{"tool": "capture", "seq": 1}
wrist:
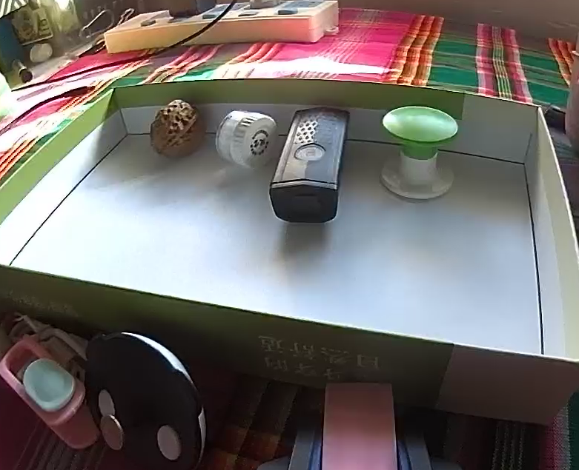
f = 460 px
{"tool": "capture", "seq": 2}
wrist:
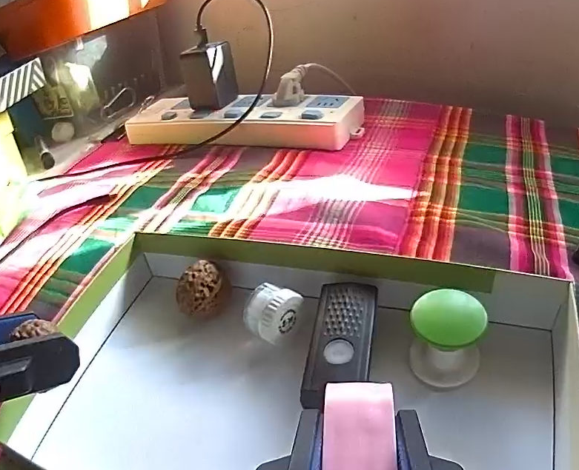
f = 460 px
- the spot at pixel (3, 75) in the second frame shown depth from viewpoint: 41.8 cm.
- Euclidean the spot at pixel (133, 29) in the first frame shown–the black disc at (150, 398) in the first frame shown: 44.6 cm.
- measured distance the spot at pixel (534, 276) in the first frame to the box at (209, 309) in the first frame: 11.9 cm.
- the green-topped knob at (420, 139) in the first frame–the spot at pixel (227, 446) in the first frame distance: 13.4 cm.
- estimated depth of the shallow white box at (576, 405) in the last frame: 13.5 cm.
